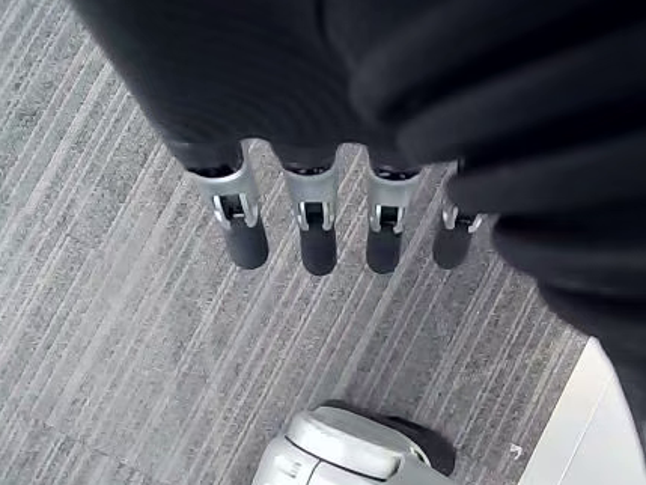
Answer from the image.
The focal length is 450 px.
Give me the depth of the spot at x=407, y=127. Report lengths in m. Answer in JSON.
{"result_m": 0.076}
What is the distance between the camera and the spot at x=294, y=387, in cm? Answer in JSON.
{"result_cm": 56.1}
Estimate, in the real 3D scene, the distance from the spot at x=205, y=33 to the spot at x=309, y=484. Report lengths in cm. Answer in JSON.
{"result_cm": 28.4}
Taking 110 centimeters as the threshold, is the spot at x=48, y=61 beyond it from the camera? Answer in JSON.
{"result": false}
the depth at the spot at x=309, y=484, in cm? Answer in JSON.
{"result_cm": 28.8}
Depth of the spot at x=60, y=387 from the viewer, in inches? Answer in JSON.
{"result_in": 23.3}
